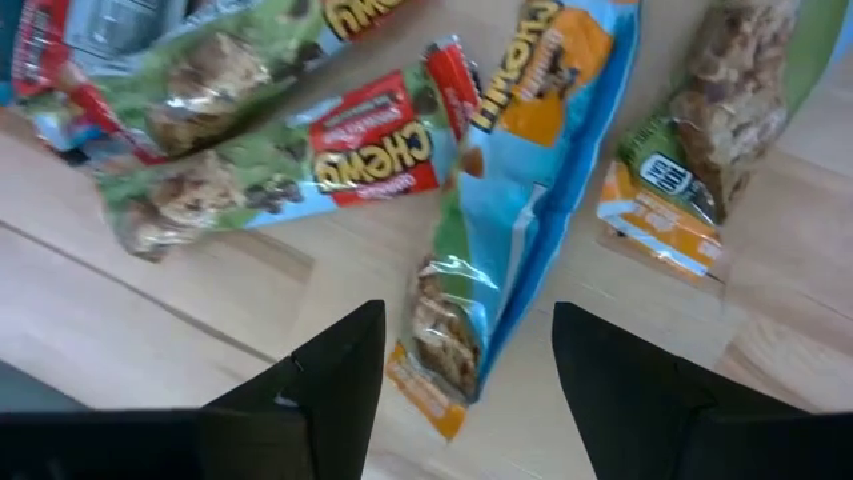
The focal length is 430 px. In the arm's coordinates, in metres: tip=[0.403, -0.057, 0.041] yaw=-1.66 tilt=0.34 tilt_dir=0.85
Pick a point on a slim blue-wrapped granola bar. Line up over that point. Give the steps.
Slim blue-wrapped granola bar: at (487, 288)
Where the gripper would land: (475, 310)
Gap right in the image ≈ 0.002 m
Gap up in the image ≈ 0.006 m
Image right, in the arm's axes = (cos(yaw), sin(yaw)) = (cos(-1.66), sin(-1.66)) = (-0.089, -0.996)
Image up, in the arm's axes = (-sin(yaw), cos(yaw)) = (0.996, -0.089)
Move = gap right × image right + gap up × image up = 0.002 × (-0.089, -0.996) + 0.006 × (0.996, -0.089) = (0.006, -0.003) m
Goal = tip + move = (0.403, -0.057) + (0.006, -0.003) = (0.409, -0.060) m
Length of the move = √(0.006² + (-0.003)²) = 0.007 m
Lined up before moving (within 0.02 m)? 0.007 < 0.02, so yes
